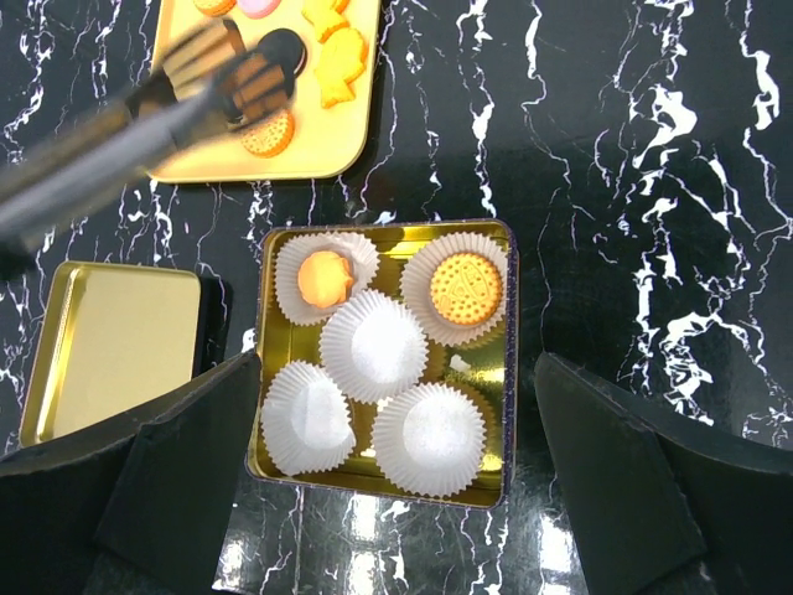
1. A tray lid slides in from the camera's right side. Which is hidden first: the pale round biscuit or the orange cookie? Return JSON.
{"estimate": "the pale round biscuit"}
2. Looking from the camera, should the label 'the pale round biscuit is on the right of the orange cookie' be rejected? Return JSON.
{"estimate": "no"}
